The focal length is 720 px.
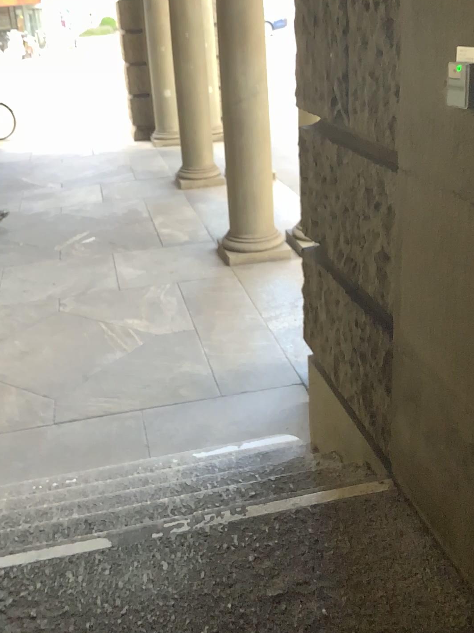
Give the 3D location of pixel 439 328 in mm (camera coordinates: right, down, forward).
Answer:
(496, 29, 1767)

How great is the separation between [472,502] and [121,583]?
91 centimetres

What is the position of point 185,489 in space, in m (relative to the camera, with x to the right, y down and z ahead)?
(-0.19, 0.63, 2.63)

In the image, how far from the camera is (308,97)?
2.42 meters

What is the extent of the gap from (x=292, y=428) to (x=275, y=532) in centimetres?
184

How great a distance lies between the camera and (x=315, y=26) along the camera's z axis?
226 cm

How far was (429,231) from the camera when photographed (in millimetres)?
1741

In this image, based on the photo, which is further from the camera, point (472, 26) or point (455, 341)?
point (455, 341)

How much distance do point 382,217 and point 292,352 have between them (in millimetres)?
2626

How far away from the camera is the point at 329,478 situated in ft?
8.04

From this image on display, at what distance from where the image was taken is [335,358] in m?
2.75

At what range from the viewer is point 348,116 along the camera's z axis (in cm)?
226

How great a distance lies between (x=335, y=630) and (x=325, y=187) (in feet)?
4.65

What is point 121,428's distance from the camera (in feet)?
13.1

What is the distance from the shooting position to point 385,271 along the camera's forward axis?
6.99 feet

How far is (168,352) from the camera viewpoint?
484 centimetres

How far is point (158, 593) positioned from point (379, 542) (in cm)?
60

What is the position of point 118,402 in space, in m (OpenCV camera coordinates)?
(-0.71, 0.51, 4.28)

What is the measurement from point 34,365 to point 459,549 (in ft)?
11.6
